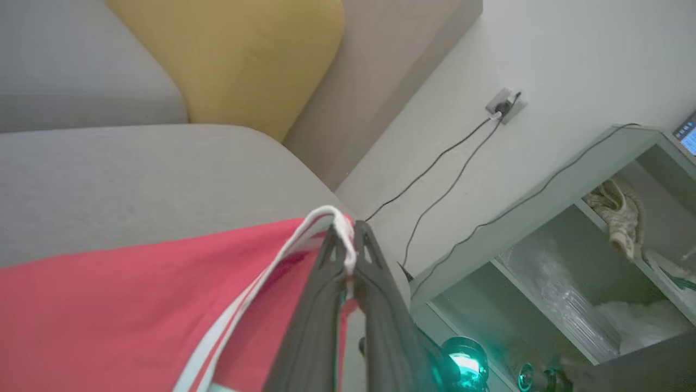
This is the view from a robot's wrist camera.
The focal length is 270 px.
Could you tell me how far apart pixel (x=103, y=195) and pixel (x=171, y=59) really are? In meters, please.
Approximately 0.400 m
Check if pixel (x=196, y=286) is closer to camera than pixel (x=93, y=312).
No
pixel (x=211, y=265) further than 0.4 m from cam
No
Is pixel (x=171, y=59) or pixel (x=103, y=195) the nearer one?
Pixel (x=103, y=195)
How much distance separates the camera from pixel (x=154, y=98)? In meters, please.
Approximately 0.536 m
